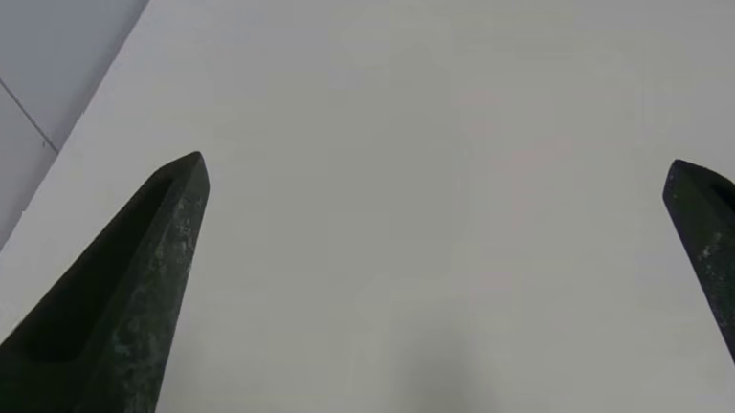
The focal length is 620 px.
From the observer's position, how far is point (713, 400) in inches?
8.07

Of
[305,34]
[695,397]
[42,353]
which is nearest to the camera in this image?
[42,353]

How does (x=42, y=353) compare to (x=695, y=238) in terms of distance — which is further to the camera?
(x=695, y=238)

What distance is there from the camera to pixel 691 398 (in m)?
0.207

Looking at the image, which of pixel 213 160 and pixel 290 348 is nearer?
pixel 290 348

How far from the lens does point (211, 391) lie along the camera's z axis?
9.60 inches

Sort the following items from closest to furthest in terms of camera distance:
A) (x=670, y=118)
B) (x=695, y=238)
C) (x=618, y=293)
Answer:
1. (x=695, y=238)
2. (x=618, y=293)
3. (x=670, y=118)

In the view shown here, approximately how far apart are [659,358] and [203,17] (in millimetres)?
356

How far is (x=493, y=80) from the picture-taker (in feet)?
1.082

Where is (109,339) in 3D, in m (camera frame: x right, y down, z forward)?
(-0.032, 0.017, 0.078)

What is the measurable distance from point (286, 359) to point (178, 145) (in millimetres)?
154

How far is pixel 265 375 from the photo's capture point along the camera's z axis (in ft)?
0.801

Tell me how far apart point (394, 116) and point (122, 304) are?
0.255 meters

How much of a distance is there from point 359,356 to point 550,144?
13.6cm

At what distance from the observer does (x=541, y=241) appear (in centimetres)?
25.9

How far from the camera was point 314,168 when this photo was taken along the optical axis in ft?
1.025

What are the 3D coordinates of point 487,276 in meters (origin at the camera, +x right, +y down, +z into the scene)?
(0.049, 0.029, 0.253)

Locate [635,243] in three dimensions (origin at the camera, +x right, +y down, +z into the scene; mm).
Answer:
(110, 15, 249)

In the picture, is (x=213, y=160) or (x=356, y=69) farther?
(x=356, y=69)

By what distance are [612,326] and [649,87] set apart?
0.139m

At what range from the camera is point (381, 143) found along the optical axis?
12.38 inches

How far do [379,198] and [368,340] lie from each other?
7.4 centimetres

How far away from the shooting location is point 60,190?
338mm
